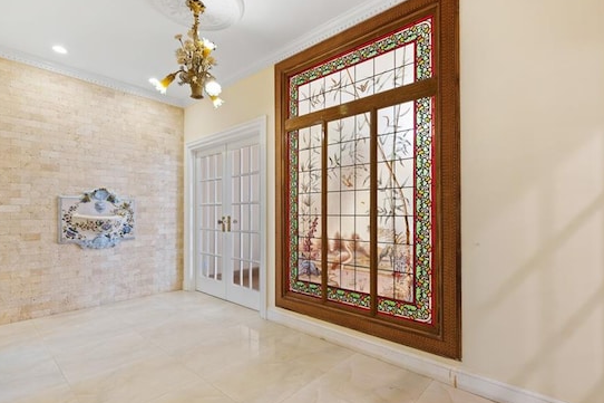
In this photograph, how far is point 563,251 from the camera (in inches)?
70.8

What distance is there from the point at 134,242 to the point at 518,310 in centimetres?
460

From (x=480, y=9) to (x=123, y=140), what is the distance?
442cm

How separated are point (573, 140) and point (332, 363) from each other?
7.64 feet

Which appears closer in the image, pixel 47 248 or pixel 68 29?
pixel 68 29

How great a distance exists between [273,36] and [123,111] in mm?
2557

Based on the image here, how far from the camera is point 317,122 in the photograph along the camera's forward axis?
10.3ft

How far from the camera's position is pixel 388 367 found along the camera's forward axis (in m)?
2.39

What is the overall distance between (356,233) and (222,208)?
2.35 metres

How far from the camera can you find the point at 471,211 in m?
2.13

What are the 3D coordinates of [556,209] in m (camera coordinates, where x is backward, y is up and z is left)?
(-1.82, -0.05, -1.59)

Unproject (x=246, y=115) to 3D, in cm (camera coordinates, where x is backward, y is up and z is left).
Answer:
(-391, 110, 70)

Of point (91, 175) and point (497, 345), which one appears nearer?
point (497, 345)

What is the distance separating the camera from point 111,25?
3.04m

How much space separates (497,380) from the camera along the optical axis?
77.3 inches

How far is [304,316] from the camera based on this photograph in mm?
3162

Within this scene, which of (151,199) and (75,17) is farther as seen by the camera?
(151,199)

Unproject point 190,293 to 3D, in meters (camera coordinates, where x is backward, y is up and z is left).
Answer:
(-4.72, -1.44, 1.75)

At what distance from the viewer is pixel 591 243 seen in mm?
1717

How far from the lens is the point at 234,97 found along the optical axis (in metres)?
4.10

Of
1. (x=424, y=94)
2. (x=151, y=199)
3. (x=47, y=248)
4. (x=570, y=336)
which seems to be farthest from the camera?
(x=151, y=199)

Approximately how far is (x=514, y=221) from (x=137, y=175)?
460 cm

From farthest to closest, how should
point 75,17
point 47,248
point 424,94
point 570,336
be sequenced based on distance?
point 47,248, point 75,17, point 424,94, point 570,336
